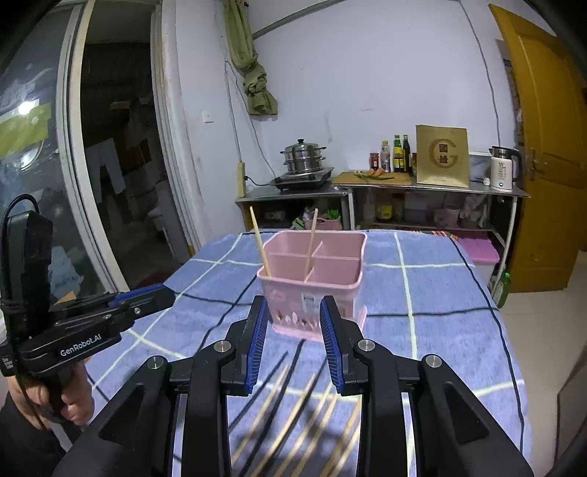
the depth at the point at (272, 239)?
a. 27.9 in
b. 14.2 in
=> b.
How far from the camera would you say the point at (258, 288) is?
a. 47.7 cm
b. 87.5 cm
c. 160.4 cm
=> a.
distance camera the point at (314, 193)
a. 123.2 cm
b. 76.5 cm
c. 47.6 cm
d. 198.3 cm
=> a.
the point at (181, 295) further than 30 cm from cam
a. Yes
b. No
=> a.
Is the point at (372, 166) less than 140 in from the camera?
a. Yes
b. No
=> a.
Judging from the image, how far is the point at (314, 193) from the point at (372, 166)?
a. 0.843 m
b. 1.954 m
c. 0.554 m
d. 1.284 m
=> c.
